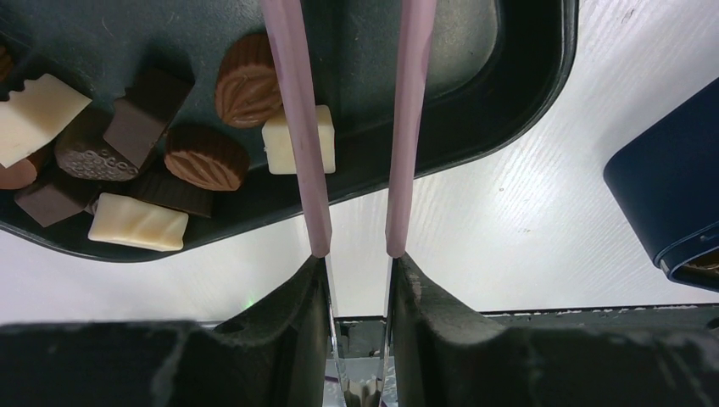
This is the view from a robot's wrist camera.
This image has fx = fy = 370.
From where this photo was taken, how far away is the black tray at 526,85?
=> Somewhere near 126 millimeters.
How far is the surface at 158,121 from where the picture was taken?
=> It's about 119 millimeters away.
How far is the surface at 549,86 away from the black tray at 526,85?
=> Around 9 millimeters.
